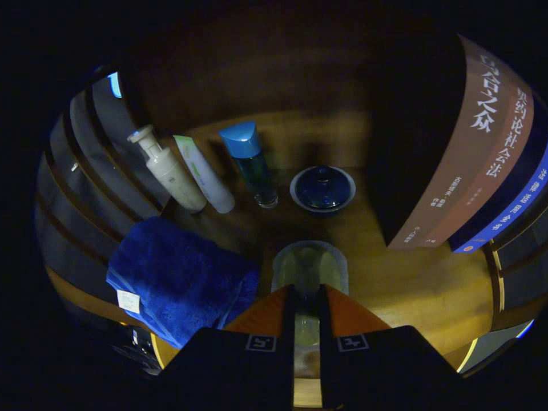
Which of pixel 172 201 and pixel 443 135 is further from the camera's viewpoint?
pixel 172 201

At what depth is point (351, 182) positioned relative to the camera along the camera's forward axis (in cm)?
20.7

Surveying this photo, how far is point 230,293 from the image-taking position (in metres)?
0.16

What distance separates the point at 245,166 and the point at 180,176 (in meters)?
0.12

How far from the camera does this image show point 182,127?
261 millimetres

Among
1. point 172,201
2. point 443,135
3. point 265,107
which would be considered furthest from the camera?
point 172,201

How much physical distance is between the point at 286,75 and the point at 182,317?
0.32 m

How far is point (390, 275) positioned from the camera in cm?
16.4

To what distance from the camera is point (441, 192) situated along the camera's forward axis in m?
0.09

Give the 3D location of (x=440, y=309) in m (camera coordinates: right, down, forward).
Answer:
(0.180, 0.136, 0.112)

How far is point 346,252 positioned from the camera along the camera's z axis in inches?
7.84

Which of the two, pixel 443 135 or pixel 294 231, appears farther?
pixel 294 231

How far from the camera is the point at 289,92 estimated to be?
19.5 cm

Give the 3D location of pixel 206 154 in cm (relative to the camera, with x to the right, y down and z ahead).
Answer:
(-12.7, -10.5, 31.8)

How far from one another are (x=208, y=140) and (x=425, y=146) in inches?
11.80

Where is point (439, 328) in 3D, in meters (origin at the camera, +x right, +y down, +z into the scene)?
(0.174, 0.160, 0.095)

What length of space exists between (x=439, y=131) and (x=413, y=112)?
4.3 cm

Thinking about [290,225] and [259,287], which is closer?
[259,287]

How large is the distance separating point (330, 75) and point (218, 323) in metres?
0.34

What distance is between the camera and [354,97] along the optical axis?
0.18 m

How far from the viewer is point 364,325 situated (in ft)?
0.22

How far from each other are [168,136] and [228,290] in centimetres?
30.6

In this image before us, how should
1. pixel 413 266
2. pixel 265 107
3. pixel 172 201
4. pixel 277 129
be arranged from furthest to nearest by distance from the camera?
1. pixel 172 201
2. pixel 277 129
3. pixel 265 107
4. pixel 413 266
